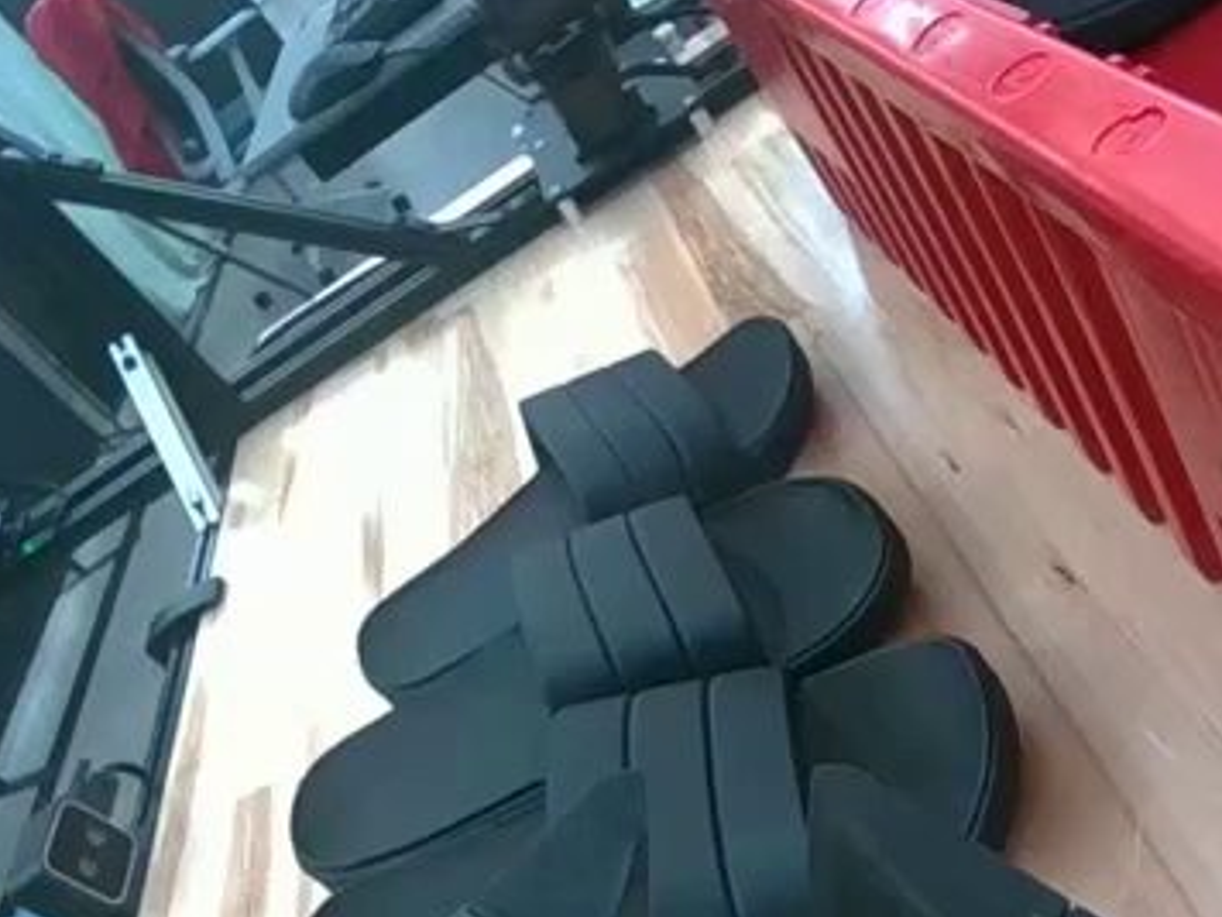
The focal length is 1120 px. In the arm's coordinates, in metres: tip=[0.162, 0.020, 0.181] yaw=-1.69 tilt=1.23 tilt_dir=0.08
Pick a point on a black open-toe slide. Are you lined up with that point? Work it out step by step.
Black open-toe slide: at (647, 434)
Going straight down, the gripper lands: below the picture
Offset right in the picture ≈ -0.085 m
Offset up in the picture ≈ 0.312 m
Picture right, in the arm's axes = (cos(yaw), sin(yaw)) = (cos(-1.69), sin(-1.69)) = (-0.119, -0.993)
Picture up, in the arm's axes = (-sin(yaw), cos(yaw)) = (0.993, -0.119)
Move = offset right × picture right + offset up × picture up = -0.085 × (-0.119, -0.993) + 0.312 × (0.993, -0.119) = (0.320, 0.047) m
Goal = tip + move = (0.162, 0.020) + (0.320, 0.047) = (0.482, 0.067) m
Length of the move = √(0.320² + 0.047²) = 0.323 m
Lined up (within 0.02 m)? 0.323 ≥ 0.02, so no
